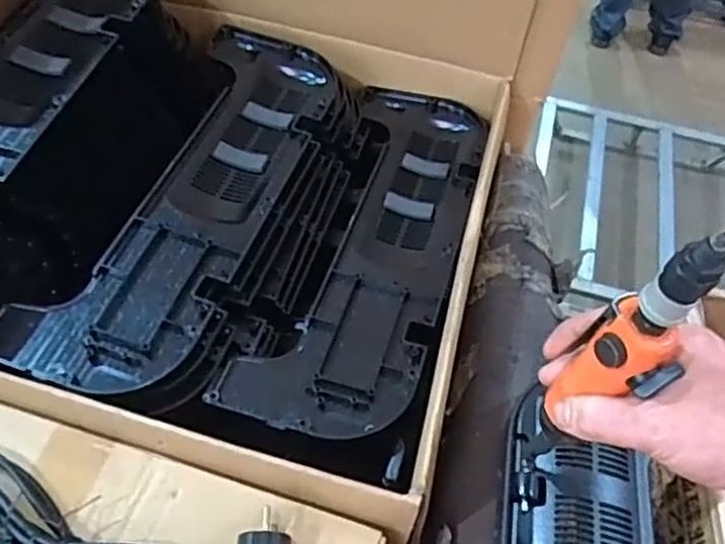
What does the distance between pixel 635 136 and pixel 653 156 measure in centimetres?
8.8

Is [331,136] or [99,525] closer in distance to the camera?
[99,525]

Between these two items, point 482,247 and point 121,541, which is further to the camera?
point 482,247

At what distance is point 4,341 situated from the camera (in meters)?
0.564

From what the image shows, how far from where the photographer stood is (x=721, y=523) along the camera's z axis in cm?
59.0

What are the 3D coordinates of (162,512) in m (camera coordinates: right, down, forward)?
(-0.145, 0.174, 0.497)

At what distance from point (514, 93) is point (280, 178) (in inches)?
12.76

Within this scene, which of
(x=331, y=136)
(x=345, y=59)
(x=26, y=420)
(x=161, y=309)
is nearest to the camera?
(x=26, y=420)

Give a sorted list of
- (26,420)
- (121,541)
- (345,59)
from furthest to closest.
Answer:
(345,59) > (26,420) > (121,541)

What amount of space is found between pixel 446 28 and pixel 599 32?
2.118 m

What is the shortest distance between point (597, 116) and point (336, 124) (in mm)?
1632

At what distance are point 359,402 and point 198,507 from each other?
0.156 meters

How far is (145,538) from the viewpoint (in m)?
0.487

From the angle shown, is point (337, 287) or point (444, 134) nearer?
point (337, 287)

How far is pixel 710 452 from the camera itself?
0.368 metres

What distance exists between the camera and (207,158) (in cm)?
71.8

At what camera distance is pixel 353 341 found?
628 millimetres

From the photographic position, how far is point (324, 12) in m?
0.839

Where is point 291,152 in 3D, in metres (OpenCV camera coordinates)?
(-0.076, -0.129, 0.732)

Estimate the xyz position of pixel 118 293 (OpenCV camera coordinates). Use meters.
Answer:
(-0.215, 0.019, 0.604)

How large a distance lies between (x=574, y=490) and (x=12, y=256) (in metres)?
0.510

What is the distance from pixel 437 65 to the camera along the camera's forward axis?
83.7 centimetres

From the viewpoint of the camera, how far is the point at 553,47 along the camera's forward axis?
795 mm
